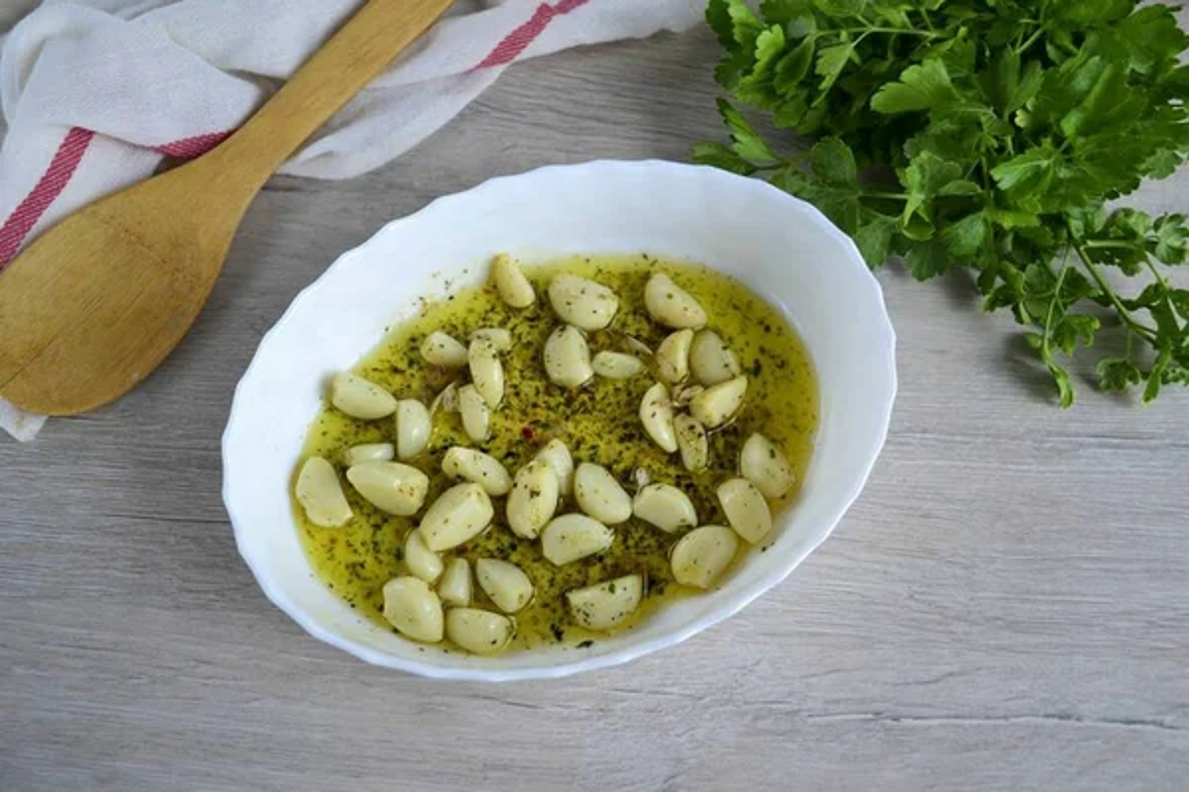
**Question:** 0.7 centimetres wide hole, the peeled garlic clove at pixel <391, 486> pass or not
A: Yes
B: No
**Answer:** B

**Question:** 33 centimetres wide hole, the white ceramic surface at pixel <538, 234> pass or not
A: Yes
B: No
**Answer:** A

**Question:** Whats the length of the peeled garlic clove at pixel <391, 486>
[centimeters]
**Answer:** 2.8 centimetres.

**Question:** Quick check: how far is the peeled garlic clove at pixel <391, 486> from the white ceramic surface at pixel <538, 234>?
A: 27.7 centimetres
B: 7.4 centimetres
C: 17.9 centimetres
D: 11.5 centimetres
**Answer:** D

